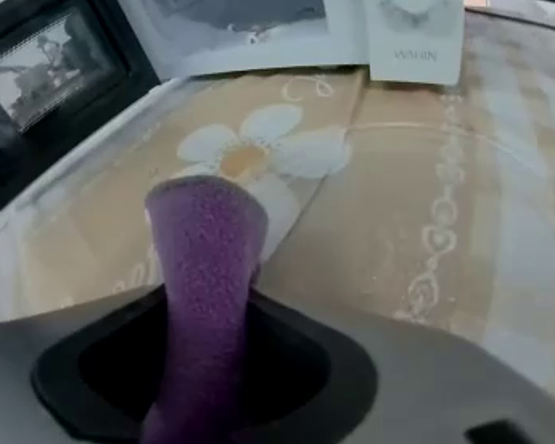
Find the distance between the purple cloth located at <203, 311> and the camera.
approx. 8.7 cm
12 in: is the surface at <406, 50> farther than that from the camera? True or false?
false
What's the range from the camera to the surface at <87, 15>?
approx. 18.9 cm
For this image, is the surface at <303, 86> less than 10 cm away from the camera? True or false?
false
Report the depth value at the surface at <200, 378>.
approx. 8.3 cm
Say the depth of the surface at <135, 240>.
approx. 16.3 cm
